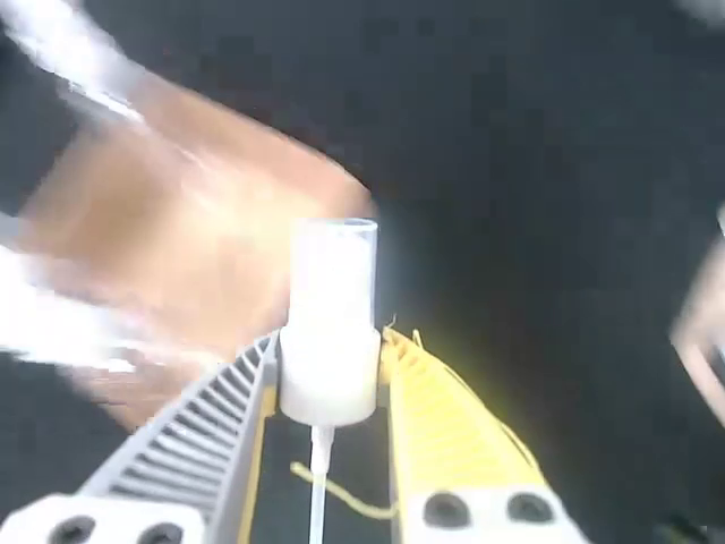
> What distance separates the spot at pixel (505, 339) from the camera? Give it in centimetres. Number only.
27.4
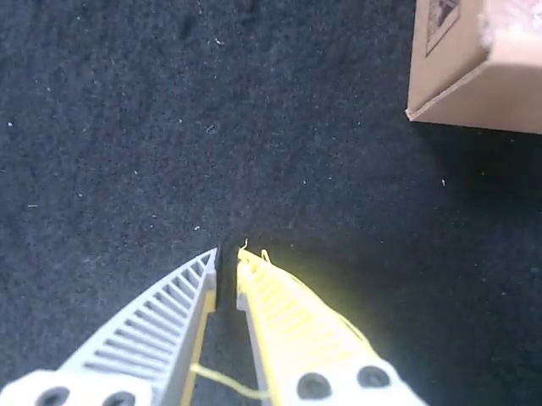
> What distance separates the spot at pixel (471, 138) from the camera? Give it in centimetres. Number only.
13.5
